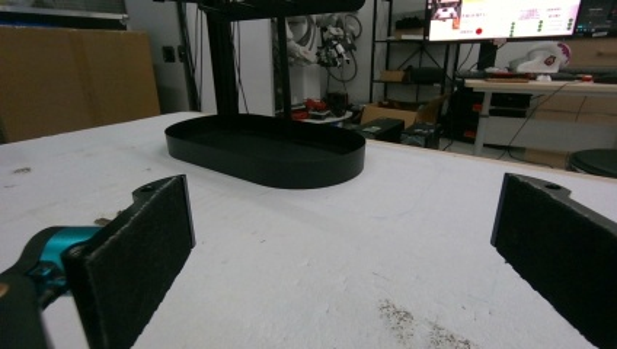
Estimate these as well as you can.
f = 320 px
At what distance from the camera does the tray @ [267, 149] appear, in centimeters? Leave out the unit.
43.7
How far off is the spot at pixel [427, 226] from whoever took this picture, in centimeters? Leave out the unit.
24.8
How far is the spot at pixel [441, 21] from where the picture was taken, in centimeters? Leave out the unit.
151.4
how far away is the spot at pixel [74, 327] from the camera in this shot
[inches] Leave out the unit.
6.5
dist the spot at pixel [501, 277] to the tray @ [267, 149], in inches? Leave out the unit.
12.5
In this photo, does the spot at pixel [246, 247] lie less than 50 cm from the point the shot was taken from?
yes
